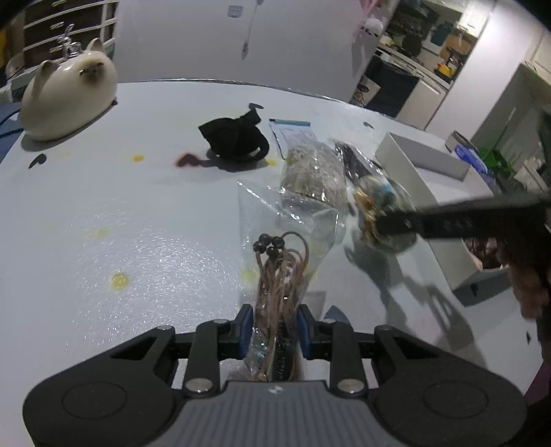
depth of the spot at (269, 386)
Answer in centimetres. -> 6.1
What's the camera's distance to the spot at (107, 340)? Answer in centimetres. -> 14.9
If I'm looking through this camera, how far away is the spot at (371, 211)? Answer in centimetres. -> 22.3
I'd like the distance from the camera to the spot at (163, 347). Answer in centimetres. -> 7.8
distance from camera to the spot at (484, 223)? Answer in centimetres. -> 10.6
